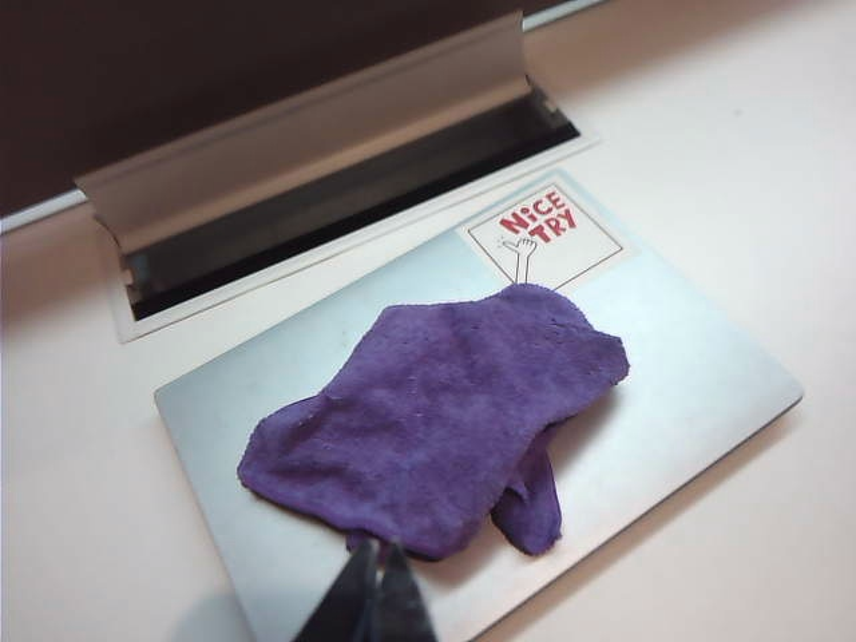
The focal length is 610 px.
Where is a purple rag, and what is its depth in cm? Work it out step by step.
Location: (425, 435)
Edge pixels: (382, 540), (482, 299)
Apparent size = sqrt((482 - 382)**2 + (540 - 299)**2) = 261 px
Actual size ~ 13.9 cm
Distance = focal length * actual size / apparent size = 610 * 13.9 / 261 = 32.5 cm
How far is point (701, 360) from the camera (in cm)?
37.0
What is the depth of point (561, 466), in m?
0.342
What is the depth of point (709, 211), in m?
0.457
